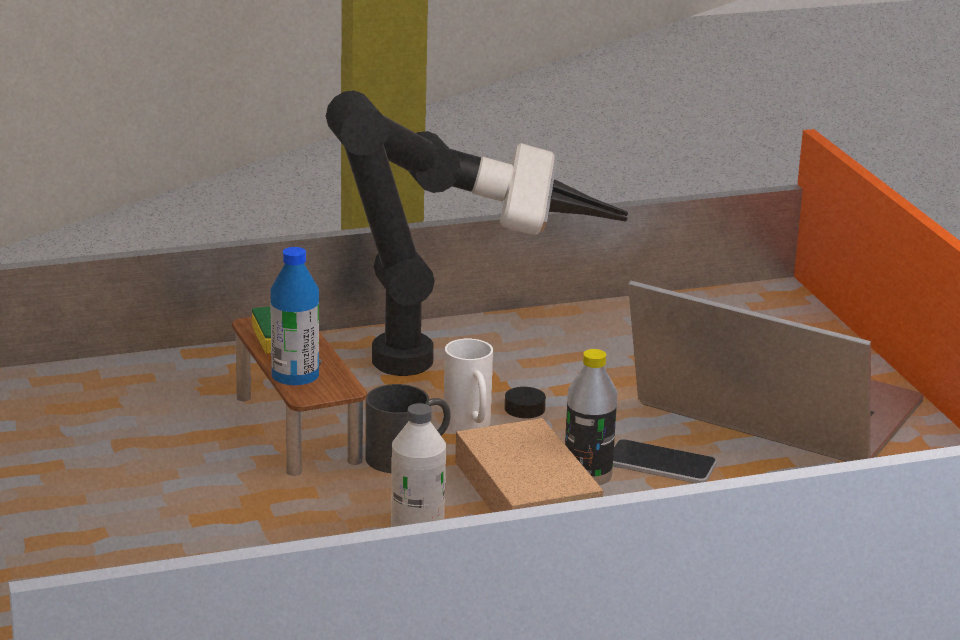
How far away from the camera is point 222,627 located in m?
2.139

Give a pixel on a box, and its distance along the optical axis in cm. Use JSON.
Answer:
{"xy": [522, 466], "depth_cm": 277.4}

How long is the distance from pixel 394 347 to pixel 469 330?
7.17 inches

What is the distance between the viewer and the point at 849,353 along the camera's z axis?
2782mm

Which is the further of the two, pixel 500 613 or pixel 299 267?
pixel 299 267

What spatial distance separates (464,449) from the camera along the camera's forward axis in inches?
111.49

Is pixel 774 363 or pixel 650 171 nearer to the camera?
pixel 774 363

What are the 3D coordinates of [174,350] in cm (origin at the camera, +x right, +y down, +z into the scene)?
(-45.4, 4.5, 315.7)

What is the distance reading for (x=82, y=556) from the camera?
2636 millimetres

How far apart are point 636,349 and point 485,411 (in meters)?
0.239

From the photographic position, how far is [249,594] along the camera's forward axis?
2.132 meters

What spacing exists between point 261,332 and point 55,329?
36.5 centimetres

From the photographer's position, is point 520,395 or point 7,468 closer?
point 7,468

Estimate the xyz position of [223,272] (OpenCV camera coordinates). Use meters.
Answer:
(-0.379, -0.070, 3.138)

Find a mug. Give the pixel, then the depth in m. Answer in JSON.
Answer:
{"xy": [468, 383], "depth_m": 2.922}

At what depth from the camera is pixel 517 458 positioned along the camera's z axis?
109.96 inches

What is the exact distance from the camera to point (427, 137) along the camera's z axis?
3.129 m

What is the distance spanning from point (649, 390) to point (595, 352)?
0.257 metres

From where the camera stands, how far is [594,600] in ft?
7.459
